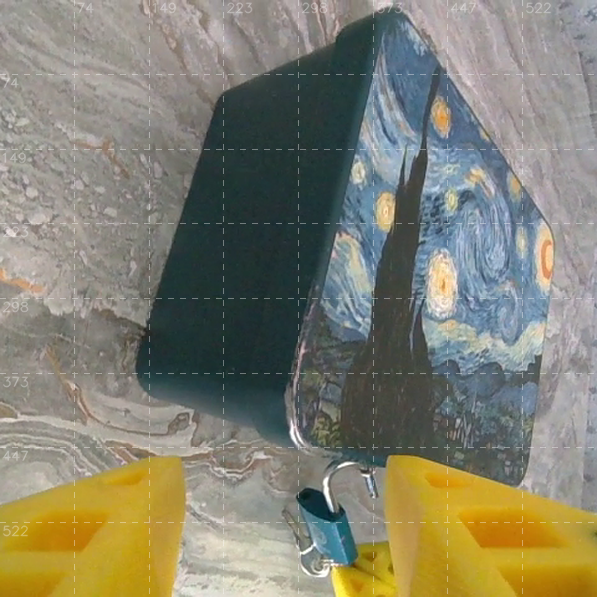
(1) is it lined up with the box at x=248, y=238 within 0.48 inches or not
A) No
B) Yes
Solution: A
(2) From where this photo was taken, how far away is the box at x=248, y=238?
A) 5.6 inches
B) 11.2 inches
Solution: A
